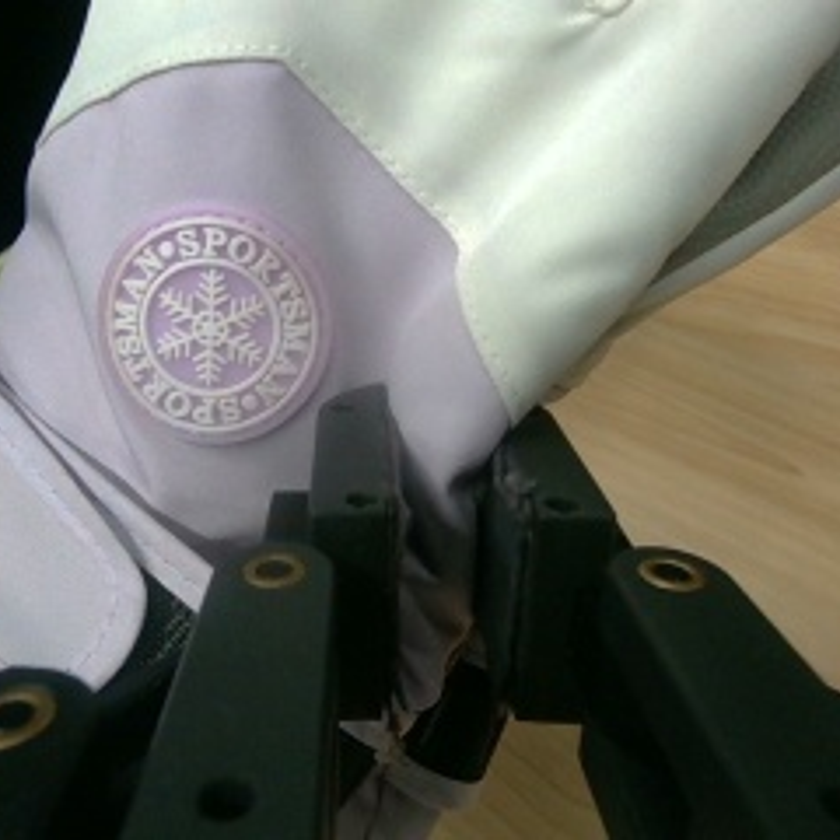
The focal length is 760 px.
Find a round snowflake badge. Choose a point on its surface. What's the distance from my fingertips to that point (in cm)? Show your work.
Where the fingertips would meet: at (412, 463), depth ≈ 11.2 cm
Round snowflake badge: at (211, 327), depth ≈ 9.4 cm
Forward = object depth − fingertip depth = 9.4 − 11.2 = -1.8 cm
Right of the fingertips ≈ -2.6 cm
Down from the fingertips ≈ -1.8 cm
Distance = √(forward² + right² + down²) = √((-1.8)² + (-2.6)² + (-1.8)²) = 3.6 cm
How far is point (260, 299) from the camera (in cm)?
9.3
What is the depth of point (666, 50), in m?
0.08
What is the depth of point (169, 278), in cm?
9.2
